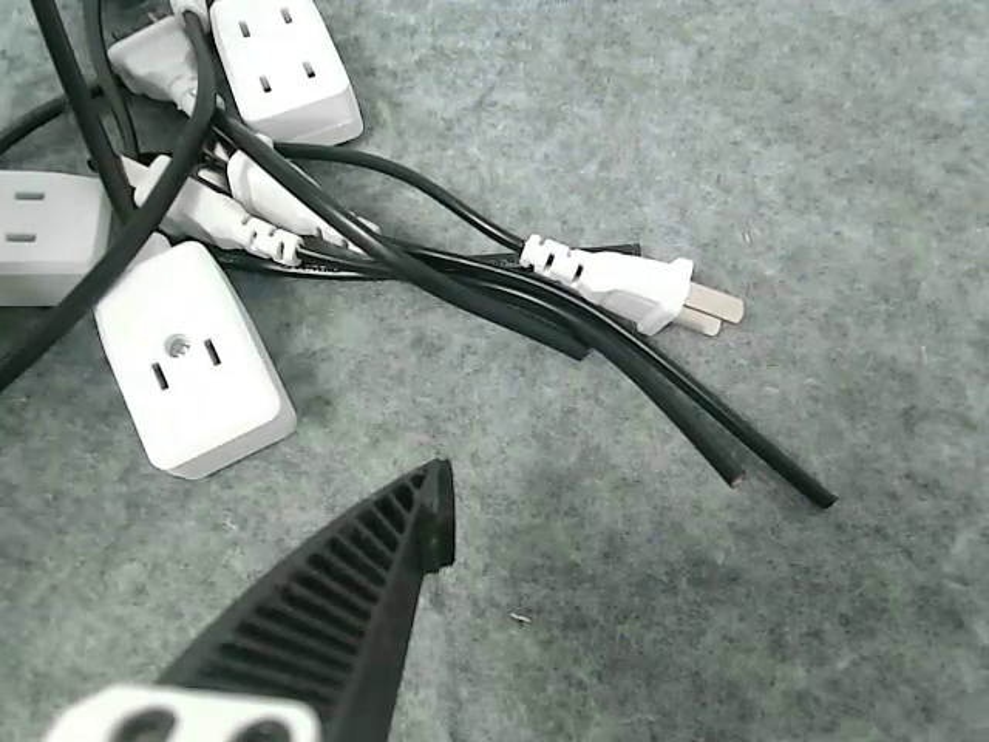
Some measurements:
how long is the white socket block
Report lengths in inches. About 2.0 inches, I think.
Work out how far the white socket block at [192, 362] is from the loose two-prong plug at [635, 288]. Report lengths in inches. Around 4.0 inches, point to point.
